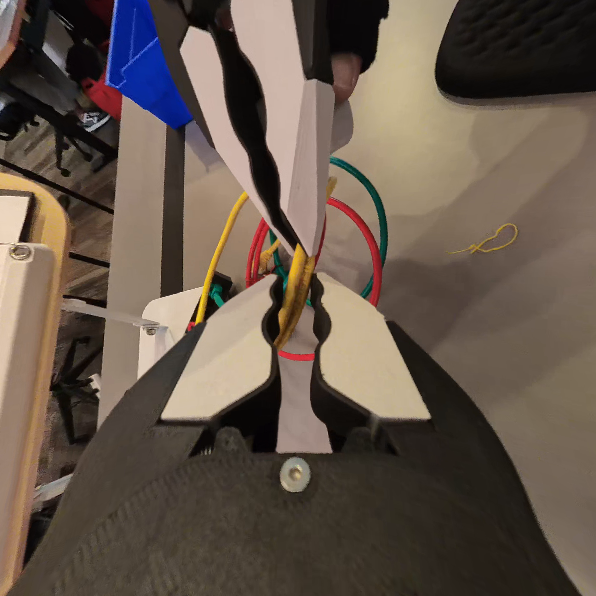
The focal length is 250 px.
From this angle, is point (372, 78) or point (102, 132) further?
point (102, 132)

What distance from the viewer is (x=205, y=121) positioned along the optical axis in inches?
4.64

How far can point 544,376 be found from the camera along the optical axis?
0.584ft

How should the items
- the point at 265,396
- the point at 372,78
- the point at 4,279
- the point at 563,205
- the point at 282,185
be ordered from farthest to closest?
the point at 372,78 > the point at 563,205 > the point at 4,279 > the point at 282,185 > the point at 265,396

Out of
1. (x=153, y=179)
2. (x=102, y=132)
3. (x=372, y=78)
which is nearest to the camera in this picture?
(x=372, y=78)

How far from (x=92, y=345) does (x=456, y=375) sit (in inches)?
85.38

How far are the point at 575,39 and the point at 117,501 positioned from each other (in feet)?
1.18

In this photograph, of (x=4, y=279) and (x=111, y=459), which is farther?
(x=4, y=279)

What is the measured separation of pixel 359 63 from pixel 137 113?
1.962 ft

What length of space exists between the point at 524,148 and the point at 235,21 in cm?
24.0

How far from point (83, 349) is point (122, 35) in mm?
1998

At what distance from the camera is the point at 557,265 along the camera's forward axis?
186 millimetres

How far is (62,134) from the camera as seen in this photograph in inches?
88.08

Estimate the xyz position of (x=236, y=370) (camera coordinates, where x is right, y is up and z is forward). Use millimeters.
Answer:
(-18, -21, 74)

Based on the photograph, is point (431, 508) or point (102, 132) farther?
point (102, 132)

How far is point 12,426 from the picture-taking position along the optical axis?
0.517ft

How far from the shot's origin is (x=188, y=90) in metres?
0.12

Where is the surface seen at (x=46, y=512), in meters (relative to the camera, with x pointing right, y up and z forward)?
(-1.508, -1.286, 1.521)

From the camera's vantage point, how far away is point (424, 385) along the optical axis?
2.77 inches

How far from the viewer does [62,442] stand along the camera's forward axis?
66.05 inches

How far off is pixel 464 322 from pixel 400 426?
7.11 inches

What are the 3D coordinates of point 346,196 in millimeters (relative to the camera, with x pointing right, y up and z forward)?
(52, 108, 271)

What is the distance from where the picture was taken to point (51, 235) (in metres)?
0.20
